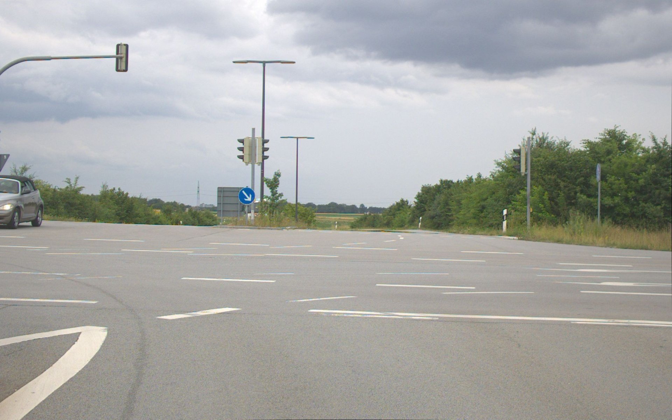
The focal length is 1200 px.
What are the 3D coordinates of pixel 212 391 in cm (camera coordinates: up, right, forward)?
(-136, -90, 886)

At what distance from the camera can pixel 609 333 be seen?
12.9 metres

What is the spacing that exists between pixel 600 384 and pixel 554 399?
0.71 m

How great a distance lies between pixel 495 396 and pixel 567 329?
14.7 ft

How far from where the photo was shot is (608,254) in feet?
93.7

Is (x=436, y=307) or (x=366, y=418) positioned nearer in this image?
(x=366, y=418)

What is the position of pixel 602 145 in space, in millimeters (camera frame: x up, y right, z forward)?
(2500, 11137, 49742)

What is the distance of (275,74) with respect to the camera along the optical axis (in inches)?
1940

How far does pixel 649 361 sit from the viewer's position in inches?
429

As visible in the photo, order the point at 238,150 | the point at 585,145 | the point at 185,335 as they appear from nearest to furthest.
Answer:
the point at 185,335 < the point at 238,150 < the point at 585,145

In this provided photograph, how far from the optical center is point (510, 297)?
16.7 m

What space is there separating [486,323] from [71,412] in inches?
260

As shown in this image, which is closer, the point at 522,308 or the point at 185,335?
the point at 185,335

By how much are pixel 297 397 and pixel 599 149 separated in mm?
42796

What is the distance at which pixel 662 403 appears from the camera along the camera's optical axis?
886cm

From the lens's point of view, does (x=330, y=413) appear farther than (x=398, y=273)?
No

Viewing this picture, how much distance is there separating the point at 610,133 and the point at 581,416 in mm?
43508

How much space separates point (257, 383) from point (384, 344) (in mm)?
2668

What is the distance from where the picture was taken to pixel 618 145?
162 feet

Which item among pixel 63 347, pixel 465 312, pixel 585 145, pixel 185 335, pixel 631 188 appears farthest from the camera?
pixel 585 145

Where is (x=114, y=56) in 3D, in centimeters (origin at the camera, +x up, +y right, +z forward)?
(544, -804, 4401)

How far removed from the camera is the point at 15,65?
145 feet

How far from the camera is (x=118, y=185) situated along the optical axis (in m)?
76.0
